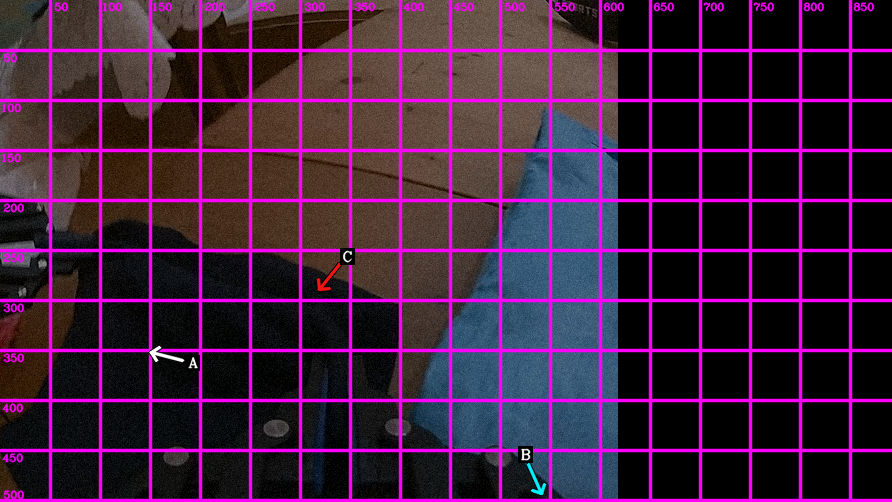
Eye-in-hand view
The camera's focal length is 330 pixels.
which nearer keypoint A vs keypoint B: keypoint B
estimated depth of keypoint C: 6.2 inches
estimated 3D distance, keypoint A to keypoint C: 3.7 inches
